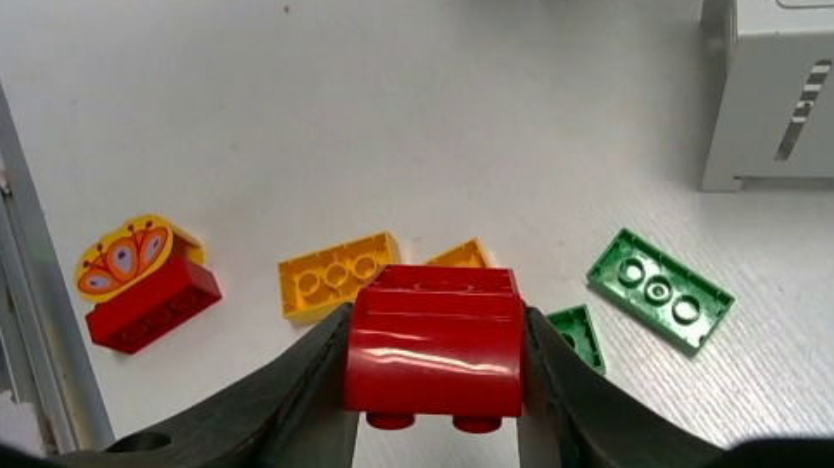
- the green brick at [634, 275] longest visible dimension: 2.5 inches.
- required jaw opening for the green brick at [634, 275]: 1.4 inches.
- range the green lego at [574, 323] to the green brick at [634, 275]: 1.6 inches.
